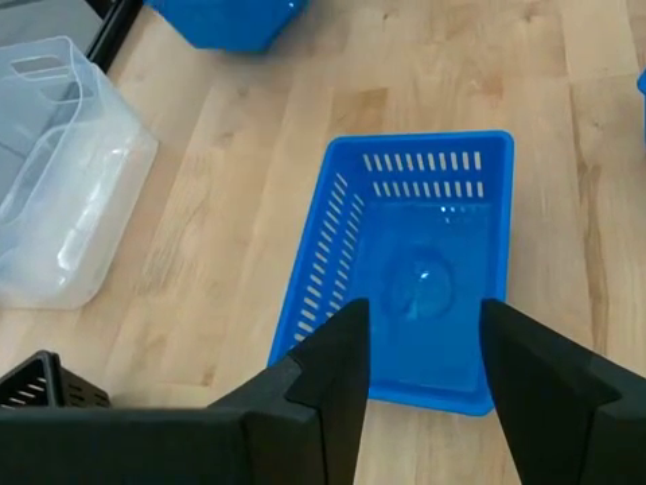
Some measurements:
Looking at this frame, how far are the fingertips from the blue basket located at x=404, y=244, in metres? about 0.182 m
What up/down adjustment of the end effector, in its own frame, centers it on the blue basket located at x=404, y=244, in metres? 0.042 m down
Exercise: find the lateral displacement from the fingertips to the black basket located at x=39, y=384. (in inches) 8.8 in left
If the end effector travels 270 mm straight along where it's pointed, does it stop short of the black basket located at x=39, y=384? no
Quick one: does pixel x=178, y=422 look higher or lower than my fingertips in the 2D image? lower
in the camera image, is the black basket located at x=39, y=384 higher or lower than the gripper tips lower
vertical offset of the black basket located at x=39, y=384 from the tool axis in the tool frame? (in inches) 4.6 in down
